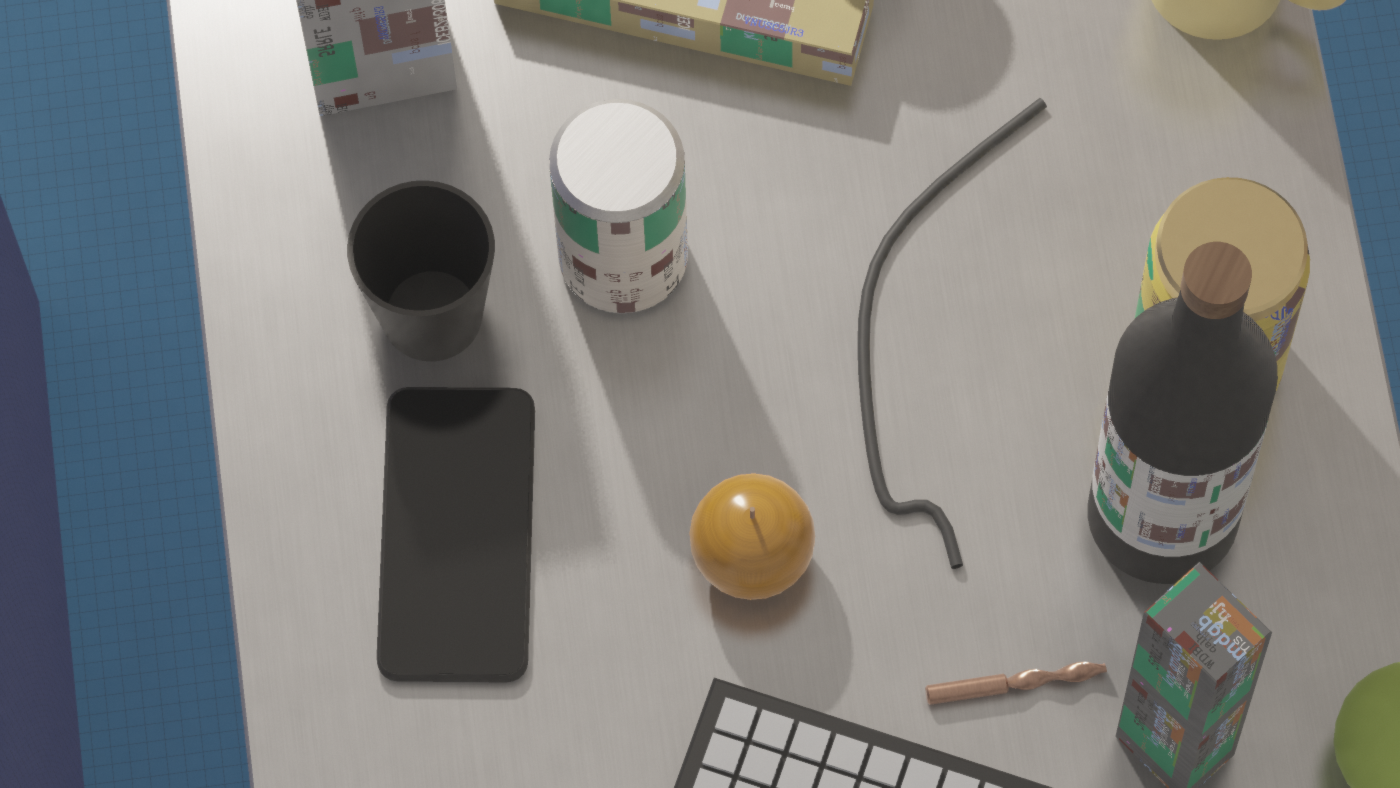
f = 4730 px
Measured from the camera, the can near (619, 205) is 2.29 m away.
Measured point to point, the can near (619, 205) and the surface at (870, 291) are 0.17 m apart.
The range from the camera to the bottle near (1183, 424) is 2.16 m.
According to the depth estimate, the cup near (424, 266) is 2.40 m from the camera.
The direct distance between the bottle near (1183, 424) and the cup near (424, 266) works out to 0.44 m.
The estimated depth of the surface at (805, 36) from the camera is 2.41 m.
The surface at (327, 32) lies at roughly 2.36 m from the camera.
